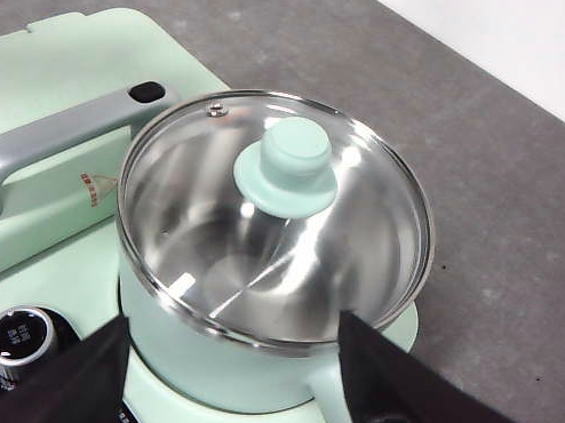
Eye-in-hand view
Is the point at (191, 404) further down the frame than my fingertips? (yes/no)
Yes
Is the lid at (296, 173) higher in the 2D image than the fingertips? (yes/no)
Yes
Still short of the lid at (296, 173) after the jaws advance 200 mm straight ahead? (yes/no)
No
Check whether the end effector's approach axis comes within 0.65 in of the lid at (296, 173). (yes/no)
No
